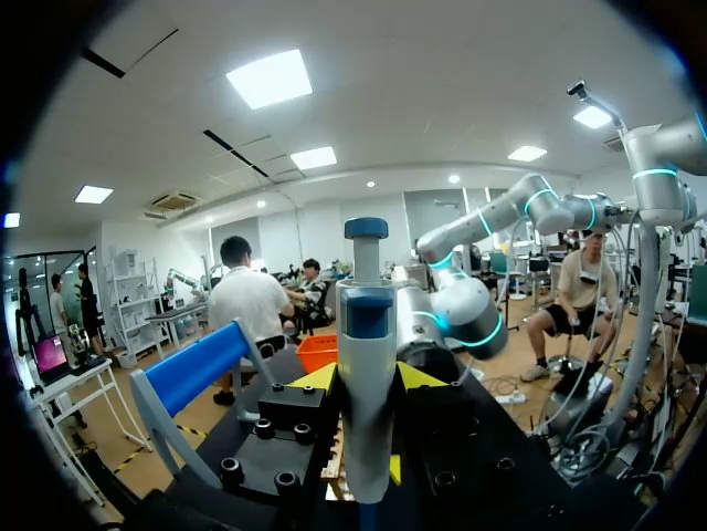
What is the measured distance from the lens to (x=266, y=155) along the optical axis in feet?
8.700

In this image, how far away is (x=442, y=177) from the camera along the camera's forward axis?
175.43 inches

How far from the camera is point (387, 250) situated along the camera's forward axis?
5578 millimetres

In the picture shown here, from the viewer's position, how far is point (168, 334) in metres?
3.403

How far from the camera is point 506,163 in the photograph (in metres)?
3.751

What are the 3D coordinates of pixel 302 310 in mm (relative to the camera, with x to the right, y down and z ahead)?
(-691, 366, 2502)

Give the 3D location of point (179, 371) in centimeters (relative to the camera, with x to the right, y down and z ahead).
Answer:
(-26.2, 13.3, 23.4)

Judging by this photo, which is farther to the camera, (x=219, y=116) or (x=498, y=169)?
(x=498, y=169)

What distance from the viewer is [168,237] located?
4.010m

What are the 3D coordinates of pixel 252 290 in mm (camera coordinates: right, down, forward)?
(-704, 84, 1350)

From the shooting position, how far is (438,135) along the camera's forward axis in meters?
2.764

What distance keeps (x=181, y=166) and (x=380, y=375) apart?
3380mm

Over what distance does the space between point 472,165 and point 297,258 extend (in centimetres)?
441.1

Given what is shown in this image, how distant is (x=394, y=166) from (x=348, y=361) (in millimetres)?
4282

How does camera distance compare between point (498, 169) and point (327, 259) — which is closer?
point (498, 169)

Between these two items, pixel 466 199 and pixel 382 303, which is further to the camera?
pixel 466 199

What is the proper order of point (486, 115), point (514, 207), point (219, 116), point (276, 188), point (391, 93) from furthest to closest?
point (276, 188)
point (486, 115)
point (391, 93)
point (219, 116)
point (514, 207)

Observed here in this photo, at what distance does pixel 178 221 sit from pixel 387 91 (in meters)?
4.682

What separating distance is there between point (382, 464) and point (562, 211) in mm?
722

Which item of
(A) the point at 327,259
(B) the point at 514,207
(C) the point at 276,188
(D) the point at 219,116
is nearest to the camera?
(B) the point at 514,207

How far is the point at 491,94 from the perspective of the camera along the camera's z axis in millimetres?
1636

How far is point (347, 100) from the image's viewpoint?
182.0cm

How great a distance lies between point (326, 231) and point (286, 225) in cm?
102.1
